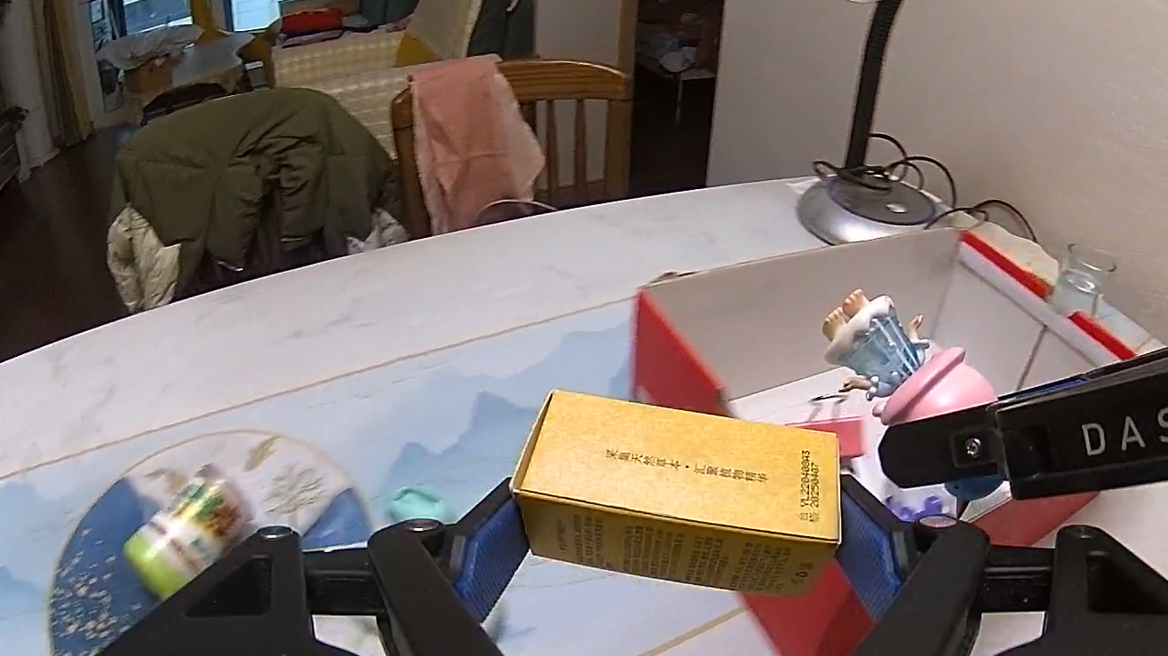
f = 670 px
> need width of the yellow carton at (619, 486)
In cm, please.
~3.7 cm
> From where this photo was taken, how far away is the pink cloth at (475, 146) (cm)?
~110.6 cm
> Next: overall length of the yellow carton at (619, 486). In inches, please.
~2.5 in
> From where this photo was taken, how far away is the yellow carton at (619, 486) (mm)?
~127 mm
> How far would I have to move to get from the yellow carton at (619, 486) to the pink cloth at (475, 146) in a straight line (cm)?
~109.7 cm
